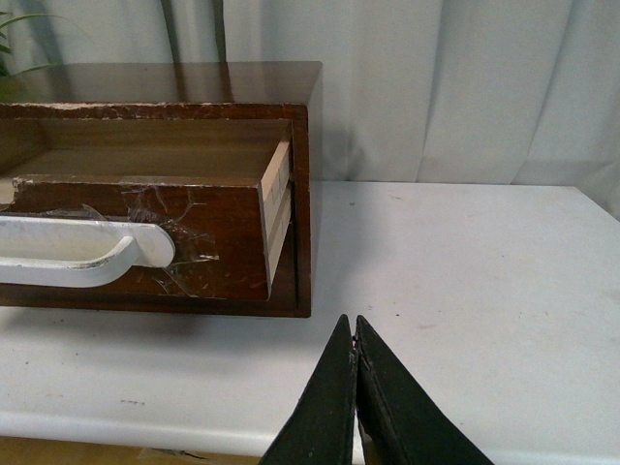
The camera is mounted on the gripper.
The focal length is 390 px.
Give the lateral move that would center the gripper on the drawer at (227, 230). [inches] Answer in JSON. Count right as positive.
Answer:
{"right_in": -2.1}
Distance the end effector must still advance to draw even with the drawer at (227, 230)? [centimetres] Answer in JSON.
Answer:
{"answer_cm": 10.9}
